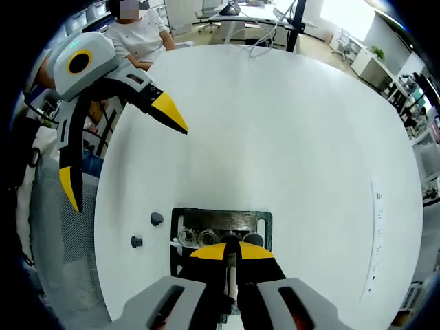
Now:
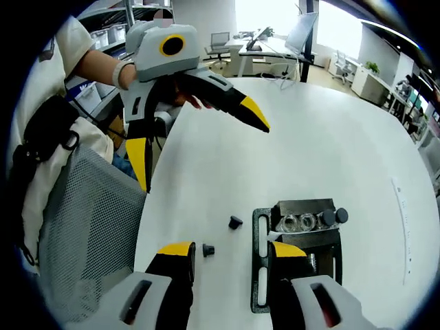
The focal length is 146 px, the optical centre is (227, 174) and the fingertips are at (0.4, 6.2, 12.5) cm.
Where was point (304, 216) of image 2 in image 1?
[206, 233]
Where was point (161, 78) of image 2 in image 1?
[83, 92]
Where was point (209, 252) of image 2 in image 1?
[136, 245]
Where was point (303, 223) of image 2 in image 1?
[202, 241]
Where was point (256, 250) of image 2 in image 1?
[175, 249]
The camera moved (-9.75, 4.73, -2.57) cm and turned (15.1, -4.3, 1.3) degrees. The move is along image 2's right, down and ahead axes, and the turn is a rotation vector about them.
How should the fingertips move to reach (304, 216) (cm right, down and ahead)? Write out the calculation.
Match in image 1: (206, 233)
Lens distortion: too large to triangulate
Depth by eye ≈ 14.5 cm
Right of the camera ≈ 8.9 cm
Down from the camera ≈ 4.8 cm
Offset = (right, down, depth) − fingertips = (8.9, 4.8, 14.5) − (0.4, 6.2, 12.5) = (8.5, -1.4, 2.0) cm
Between the fingers? no
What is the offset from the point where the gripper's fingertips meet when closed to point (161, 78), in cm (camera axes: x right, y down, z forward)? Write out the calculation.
Match in image 1: (83, 92)
Lens distortion: too large to triangulate
Depth by eye ≈ 13.4 cm
Right of the camera ≈ -7.8 cm
Down from the camera ≈ -11.5 cm
Offset = (right, down, depth) − fingertips = (-7.8, -11.5, 13.4) − (0.4, 6.2, 12.5) = (-8.2, -17.7, 0.9) cm
Between the fingers? no
